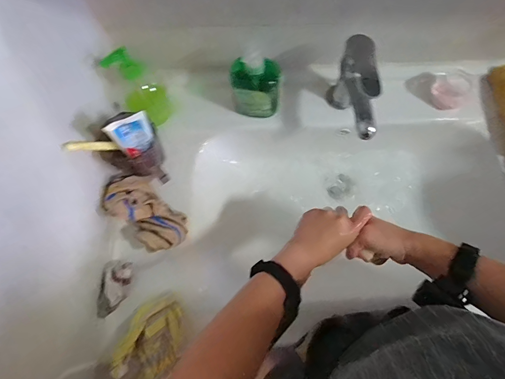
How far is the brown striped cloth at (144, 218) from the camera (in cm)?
51.1
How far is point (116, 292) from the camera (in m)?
0.467
